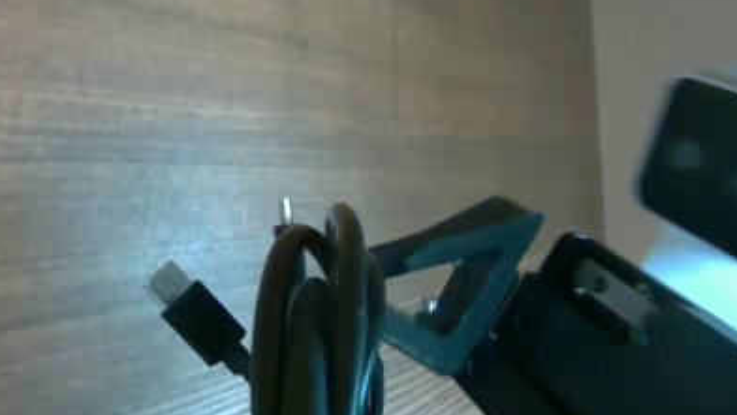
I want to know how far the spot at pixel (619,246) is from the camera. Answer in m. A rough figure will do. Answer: about 0.81 m
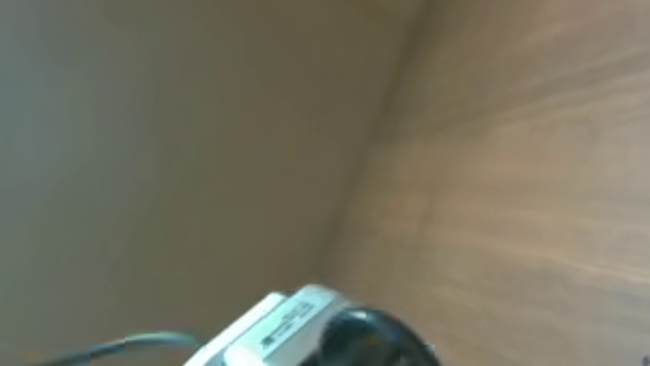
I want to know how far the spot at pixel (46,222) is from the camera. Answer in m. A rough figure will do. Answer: about 0.82 m
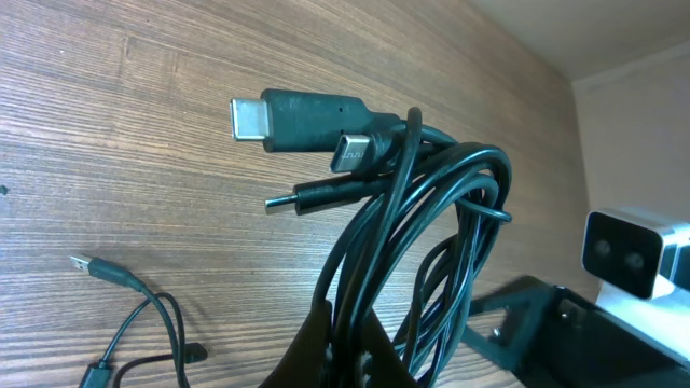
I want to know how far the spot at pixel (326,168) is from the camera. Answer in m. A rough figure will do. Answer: about 0.37 m
